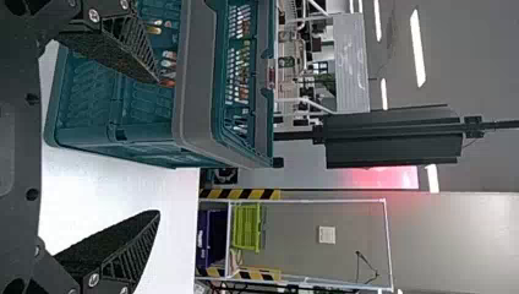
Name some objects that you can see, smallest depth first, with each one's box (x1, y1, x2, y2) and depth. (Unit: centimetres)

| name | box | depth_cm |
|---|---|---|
| teal plastic crate | [45, 0, 273, 168] | 34.6 |
| white metal rack | [274, 0, 370, 132] | 169.4 |
| white metal rack | [196, 198, 394, 293] | 187.5 |
| green plastic crate | [233, 203, 262, 254] | 192.8 |

